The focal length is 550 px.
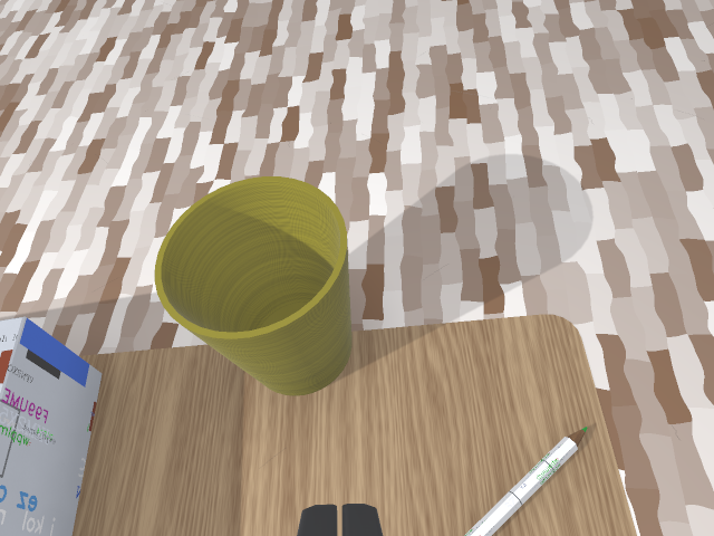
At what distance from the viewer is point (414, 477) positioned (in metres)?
0.270

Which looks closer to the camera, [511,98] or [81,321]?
[81,321]

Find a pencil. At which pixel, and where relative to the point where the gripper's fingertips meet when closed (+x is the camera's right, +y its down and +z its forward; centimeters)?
[528, 486], offset (8.3, 4.9, 13.8)

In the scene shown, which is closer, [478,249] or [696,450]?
[696,450]

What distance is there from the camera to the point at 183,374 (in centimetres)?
32.1

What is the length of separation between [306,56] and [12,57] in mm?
309

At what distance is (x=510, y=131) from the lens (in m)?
0.391

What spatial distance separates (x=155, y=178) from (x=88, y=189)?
0.054 meters

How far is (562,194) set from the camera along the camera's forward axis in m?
0.353

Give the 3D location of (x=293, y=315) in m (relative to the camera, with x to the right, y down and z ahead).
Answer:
(-0.025, 0.019, 0.218)

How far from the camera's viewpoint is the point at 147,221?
0.394 metres

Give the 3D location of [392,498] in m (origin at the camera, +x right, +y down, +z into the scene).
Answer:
(0.017, 0.112, 0.266)

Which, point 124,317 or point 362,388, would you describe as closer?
point 362,388

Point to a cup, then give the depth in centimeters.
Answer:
(262, 279), 31.0 centimeters

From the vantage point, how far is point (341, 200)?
1.241 feet

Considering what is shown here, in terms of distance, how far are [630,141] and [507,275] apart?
138 millimetres

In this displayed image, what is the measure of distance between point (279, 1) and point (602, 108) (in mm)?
323

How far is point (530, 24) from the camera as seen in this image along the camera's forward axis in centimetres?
45.5

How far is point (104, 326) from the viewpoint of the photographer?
349 millimetres
